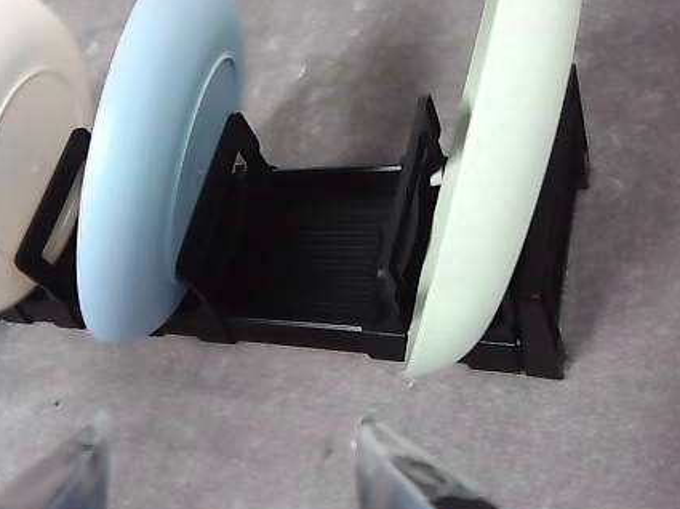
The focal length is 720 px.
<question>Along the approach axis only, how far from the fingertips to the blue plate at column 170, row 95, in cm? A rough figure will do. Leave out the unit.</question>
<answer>19</answer>
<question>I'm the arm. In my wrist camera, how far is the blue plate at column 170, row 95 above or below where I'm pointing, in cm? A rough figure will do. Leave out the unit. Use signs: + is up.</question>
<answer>+4</answer>
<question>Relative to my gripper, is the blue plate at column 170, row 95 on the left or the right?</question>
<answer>left</answer>
